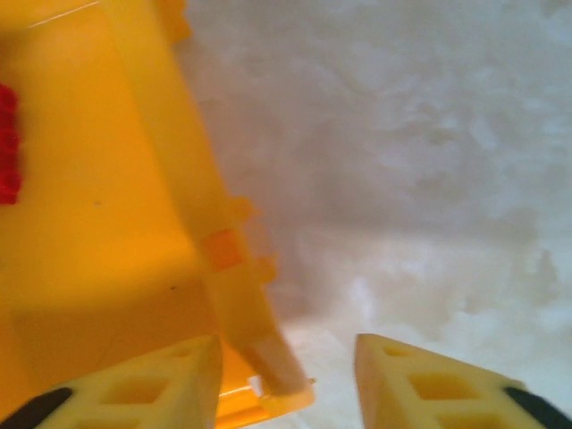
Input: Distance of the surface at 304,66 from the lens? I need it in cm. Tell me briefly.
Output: Roughly 14.2 cm.
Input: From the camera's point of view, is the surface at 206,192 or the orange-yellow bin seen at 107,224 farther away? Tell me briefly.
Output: Looks like the orange-yellow bin seen at 107,224.
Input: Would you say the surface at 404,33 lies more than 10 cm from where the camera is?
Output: Yes.
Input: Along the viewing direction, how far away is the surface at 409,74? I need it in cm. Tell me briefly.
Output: Looks like 14.1 cm.
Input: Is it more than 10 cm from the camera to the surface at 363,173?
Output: Yes.
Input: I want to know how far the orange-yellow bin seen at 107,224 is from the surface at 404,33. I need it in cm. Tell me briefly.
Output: approx 14.3 cm
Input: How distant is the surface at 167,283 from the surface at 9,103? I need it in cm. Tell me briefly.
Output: Looks like 9.5 cm.
